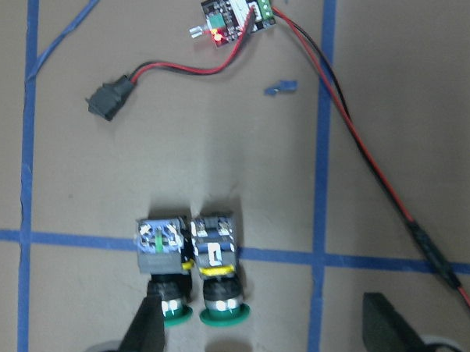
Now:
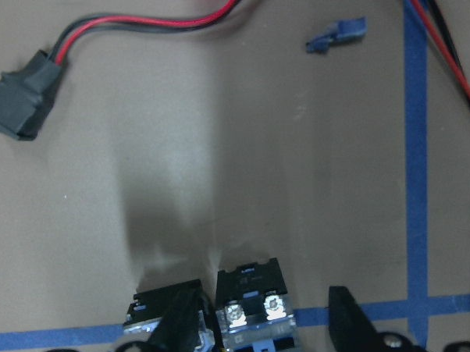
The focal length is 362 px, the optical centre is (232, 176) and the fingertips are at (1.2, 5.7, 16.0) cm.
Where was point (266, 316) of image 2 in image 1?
[218, 230]
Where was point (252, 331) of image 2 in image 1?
[209, 238]
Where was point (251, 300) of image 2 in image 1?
[211, 220]
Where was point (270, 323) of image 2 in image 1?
[220, 235]
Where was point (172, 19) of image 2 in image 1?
[194, 68]
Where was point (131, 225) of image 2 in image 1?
[153, 178]
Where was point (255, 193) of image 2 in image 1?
[227, 170]
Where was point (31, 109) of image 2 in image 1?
[114, 103]
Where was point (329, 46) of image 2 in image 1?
[276, 94]
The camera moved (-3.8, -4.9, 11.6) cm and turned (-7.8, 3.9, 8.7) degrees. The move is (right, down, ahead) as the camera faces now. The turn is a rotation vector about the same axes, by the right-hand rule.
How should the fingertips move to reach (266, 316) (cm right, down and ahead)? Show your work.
Same point in image 1: (218, 230)
Lens distortion: small
With the camera's turn undone = (218, 230) rotated by (7.8, -3.9, -8.7) degrees = (198, 184)
Disparity in y = 184 - 316 = -132 px
Pixels from centre = 184 - 176 = 8 px
Depth = (focal length × move down - pixels from centre × move ahead) / disparity = (362 × (-4.9) - 8 × 11.6) / (-132) = (-1773.8 - 92.8) / (-132) = -1866.6 / (-132) = 14.1 cm
Right of the camera = (x - centre x) × depth / focal length = (266 - 232) × 14.1 / 362 = 1.3 cm
Down from the camera = (y - centre y) × depth / focal length = (316 - 176) × 14.1 / 362 = 5.5 cm
Offset = (right, down, depth) - fingertips = (1.3, 5.5, 14.1) - (1.2, 5.7, 16.0) = (0.1, -0.2, -1.9) cm
Between the fingers? yes
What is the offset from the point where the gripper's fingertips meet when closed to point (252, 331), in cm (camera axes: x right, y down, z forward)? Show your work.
Same point in image 1: (209, 238)
Lens distortion: small
With the camera's turn undone = (209, 238) rotated by (7.8, -3.9, -8.7) degrees = (191, 193)
Disparity in y = 193 - 331 = -138 px
Pixels from centre = 193 - 176 = 17 px
Depth = (focal length × move down - pixels from centre × move ahead) / disparity = (362 × (-4.9) - 17 × 11.6) / (-138) = (-1773.8 - 197.2) / (-138) = -1971 / (-138) = 14.3 cm
Right of the camera = (x - centre x) × depth / focal length = (252 - 232) × 14.3 / 362 = 0.8 cm
Down from the camera = (y - centre y) × depth / focal length = (331 - 176) × 14.3 / 362 = 6.1 cm
Offset = (right, down, depth) - fingertips = (0.8, 6.1, 14.3) - (1.2, 5.7, 16.0) = (-0.4, 0.4, -1.7) cm
Between the fingers? yes
